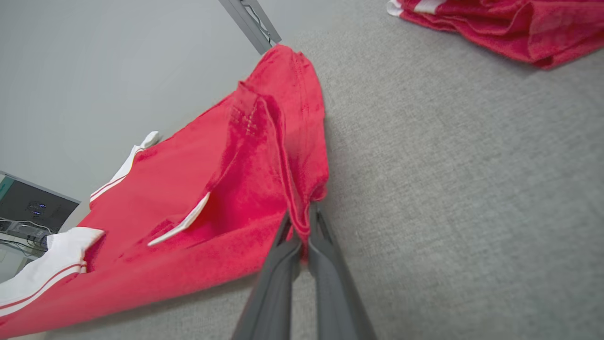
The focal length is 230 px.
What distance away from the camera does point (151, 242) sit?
0.175 meters

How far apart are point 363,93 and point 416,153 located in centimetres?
6.6

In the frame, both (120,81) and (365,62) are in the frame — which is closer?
(365,62)

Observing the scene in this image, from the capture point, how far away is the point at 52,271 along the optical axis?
24.1 centimetres

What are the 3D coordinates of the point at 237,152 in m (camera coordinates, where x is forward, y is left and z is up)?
(0.153, 0.042, 0.024)

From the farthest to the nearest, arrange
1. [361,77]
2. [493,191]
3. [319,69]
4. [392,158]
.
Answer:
[319,69]
[361,77]
[392,158]
[493,191]

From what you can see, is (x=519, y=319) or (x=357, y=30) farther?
(x=357, y=30)

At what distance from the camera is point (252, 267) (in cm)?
13.0

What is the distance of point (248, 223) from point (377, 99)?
0.394ft

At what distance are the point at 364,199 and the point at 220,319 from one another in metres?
0.112

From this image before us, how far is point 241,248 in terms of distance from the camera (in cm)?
13.6

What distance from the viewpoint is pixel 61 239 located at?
272 mm

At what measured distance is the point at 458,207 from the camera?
0.105 m

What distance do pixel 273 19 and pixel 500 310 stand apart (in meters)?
0.668

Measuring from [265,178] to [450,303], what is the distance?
112 mm

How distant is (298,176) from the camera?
131 millimetres

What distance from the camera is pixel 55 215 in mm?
1222

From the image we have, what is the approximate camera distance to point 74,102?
632mm

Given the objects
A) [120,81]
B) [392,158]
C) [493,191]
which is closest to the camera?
[493,191]

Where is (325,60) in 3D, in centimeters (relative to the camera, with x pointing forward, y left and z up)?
(21.6, -2.3, 12.0)

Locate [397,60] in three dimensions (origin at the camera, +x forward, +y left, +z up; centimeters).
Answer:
(16.5, -6.9, 9.2)

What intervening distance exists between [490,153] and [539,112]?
30 mm

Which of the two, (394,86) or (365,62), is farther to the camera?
(365,62)
